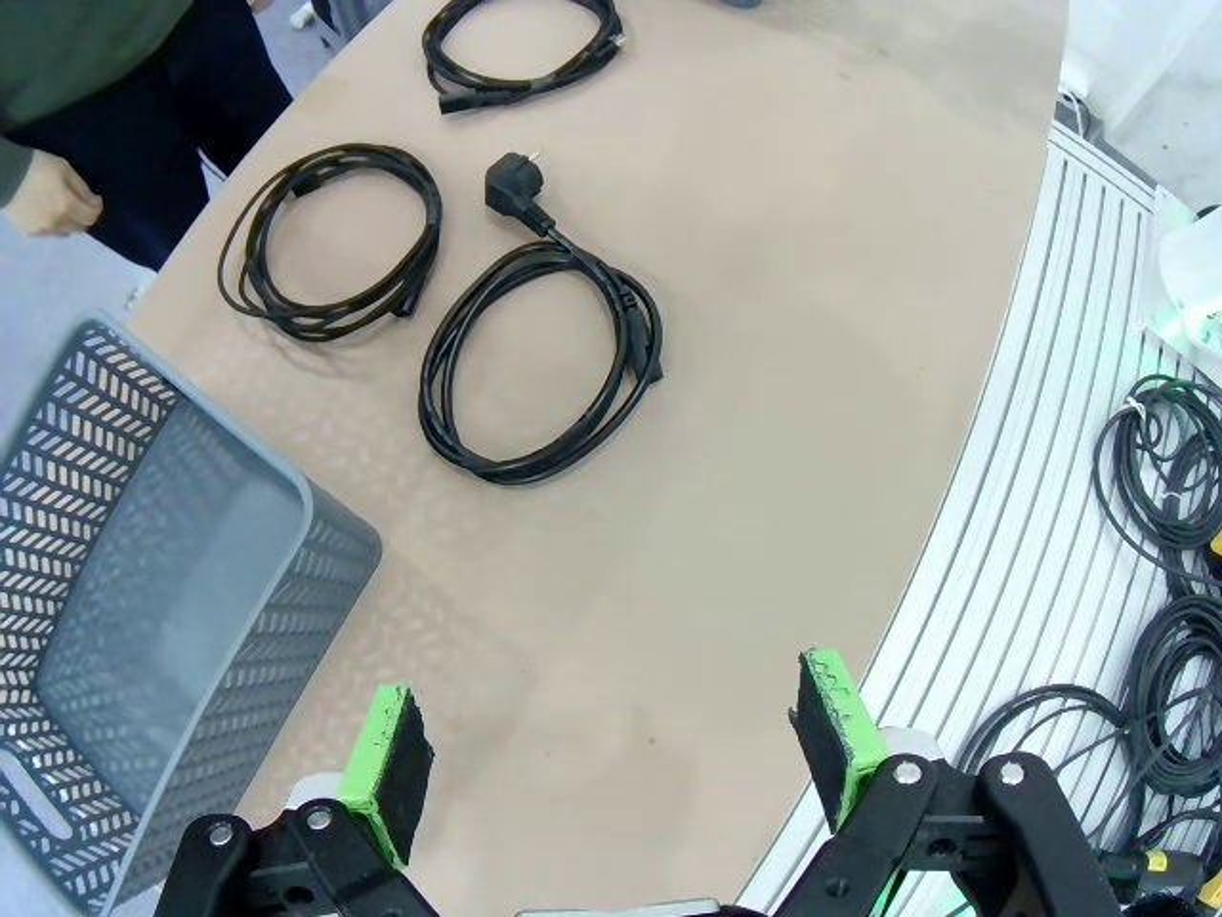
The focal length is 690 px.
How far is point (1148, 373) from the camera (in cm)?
58.5
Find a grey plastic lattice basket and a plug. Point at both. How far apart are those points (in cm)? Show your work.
Grey plastic lattice basket: pixel (184, 577), depth: about 40.5 cm
Plug: pixel (516, 180), depth: about 43.5 cm
Gap across the image: about 35.2 cm
Depth gap = 43.5 - 40.5 = 3.0 cm
Straight-line distance = sqrt(gap across the image^2 + depth gap^2) = sqrt(35.2^2 + 3.0^2) = 35.3 cm
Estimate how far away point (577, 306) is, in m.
0.447
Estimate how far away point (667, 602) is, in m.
0.406
